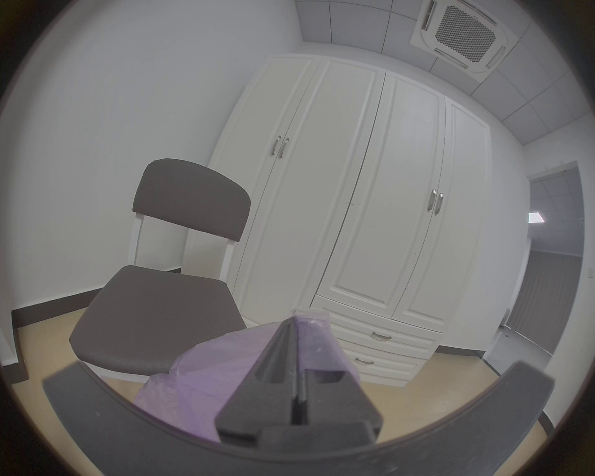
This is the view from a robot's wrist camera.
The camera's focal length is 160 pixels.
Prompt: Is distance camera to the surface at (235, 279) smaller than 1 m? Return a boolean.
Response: true

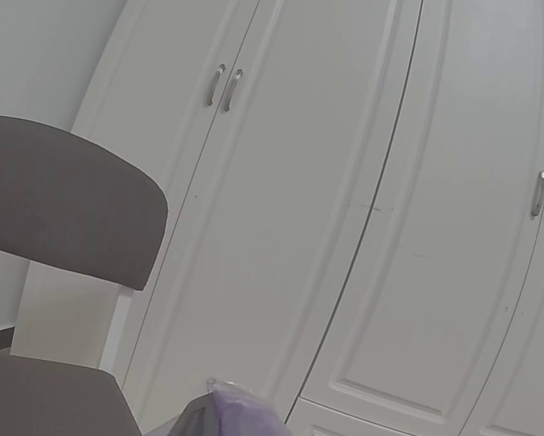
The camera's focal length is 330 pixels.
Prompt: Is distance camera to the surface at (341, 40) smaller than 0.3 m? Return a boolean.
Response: false

